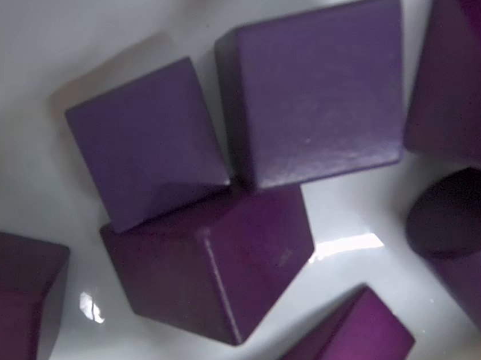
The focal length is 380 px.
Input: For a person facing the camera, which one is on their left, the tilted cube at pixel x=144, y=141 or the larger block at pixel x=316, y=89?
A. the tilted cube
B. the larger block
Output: B
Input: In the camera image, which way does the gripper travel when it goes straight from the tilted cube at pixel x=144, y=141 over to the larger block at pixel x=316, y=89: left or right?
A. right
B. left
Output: A
